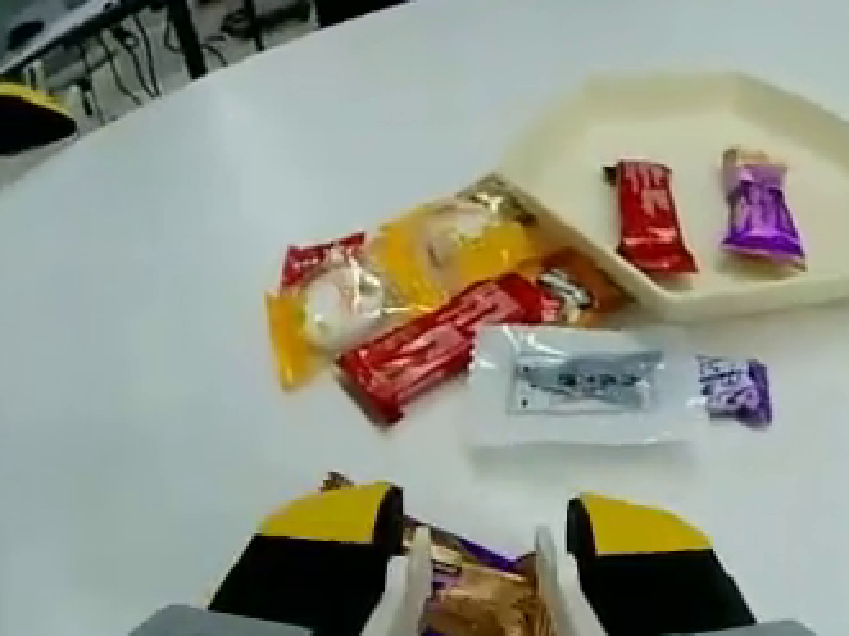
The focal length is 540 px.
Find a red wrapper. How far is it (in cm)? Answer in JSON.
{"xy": [421, 352], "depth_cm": 19.6}
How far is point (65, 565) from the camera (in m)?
0.138
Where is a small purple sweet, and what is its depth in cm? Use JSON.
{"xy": [734, 388], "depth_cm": 17.1}
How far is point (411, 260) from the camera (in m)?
0.229
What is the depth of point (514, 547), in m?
0.146
